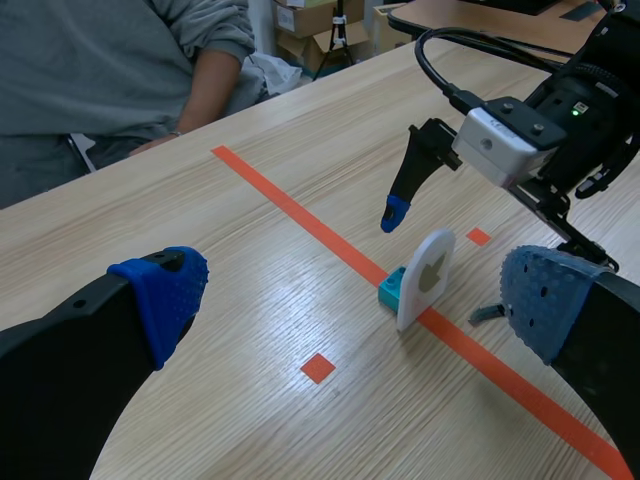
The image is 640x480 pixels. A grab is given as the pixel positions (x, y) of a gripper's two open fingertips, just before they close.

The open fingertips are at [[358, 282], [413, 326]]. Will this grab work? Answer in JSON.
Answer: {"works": false, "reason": "misses"}

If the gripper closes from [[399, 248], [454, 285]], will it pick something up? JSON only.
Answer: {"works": true}

